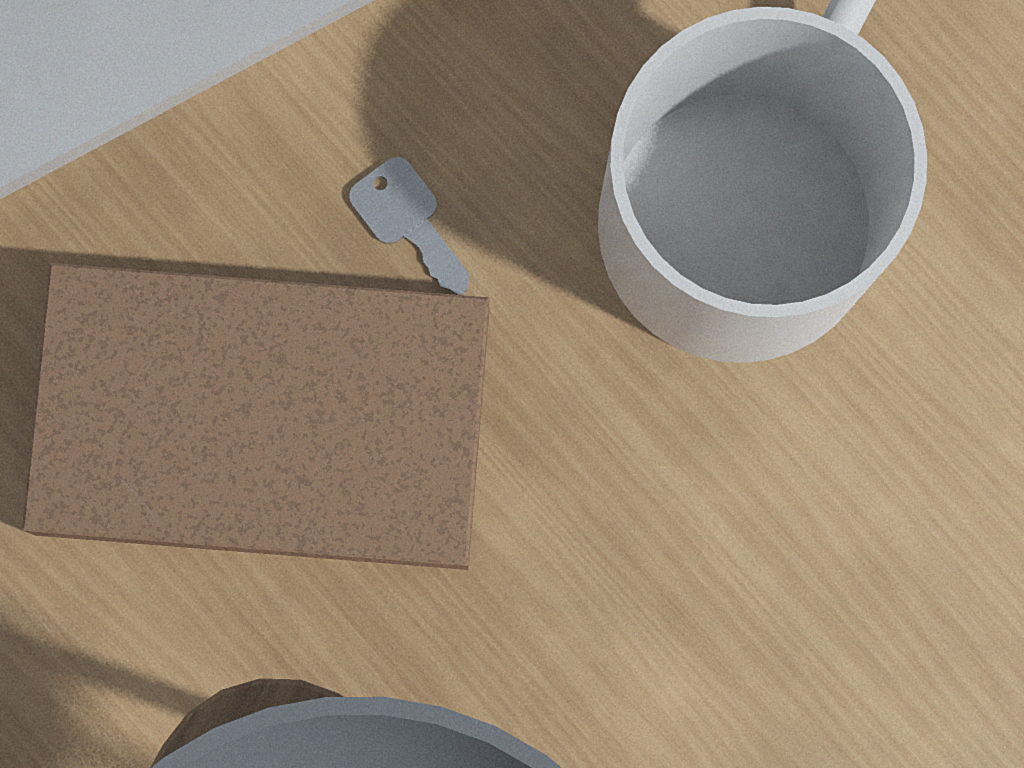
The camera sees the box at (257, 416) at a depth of 654 mm.
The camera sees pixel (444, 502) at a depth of 651 mm.
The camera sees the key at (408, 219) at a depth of 679 mm.
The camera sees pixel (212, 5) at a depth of 679 mm.
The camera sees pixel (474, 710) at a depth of 665 mm.
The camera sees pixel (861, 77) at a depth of 622 mm.
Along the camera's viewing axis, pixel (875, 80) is 615 mm out.
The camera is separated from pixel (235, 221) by 682 mm.
